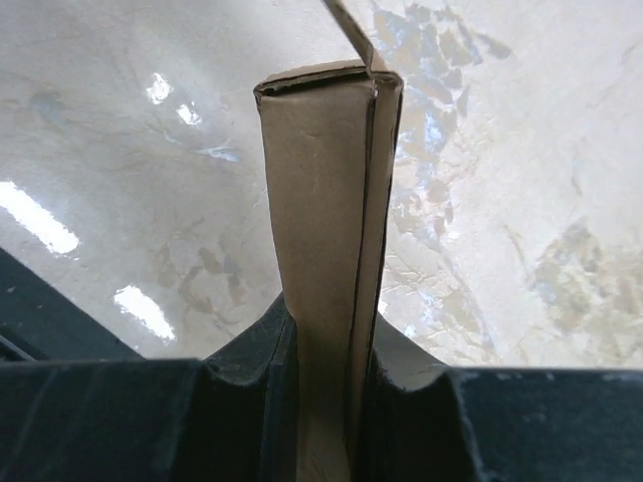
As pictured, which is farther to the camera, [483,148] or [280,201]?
[483,148]

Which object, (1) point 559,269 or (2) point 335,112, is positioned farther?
(1) point 559,269

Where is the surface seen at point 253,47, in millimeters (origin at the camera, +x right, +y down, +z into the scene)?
(-47, -124, 245)

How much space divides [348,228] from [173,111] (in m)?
0.191

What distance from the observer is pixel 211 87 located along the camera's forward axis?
0.780 ft

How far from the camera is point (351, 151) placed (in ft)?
0.259

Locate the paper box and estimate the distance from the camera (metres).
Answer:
(324, 191), 0.084 metres

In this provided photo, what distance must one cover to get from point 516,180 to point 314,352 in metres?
0.271

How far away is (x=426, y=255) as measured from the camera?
0.286m

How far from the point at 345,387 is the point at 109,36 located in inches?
9.24

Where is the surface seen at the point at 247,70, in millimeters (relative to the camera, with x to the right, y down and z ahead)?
(-51, -109, 244)

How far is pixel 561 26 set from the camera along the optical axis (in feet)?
1.049

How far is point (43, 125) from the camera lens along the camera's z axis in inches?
8.33

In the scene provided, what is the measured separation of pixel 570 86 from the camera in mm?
324

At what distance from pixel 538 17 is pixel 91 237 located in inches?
14.21

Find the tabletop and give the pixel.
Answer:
(121,151)

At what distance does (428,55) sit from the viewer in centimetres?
28.2

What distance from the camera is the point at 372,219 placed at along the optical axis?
8.2 cm

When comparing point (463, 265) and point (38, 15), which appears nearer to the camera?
point (38, 15)
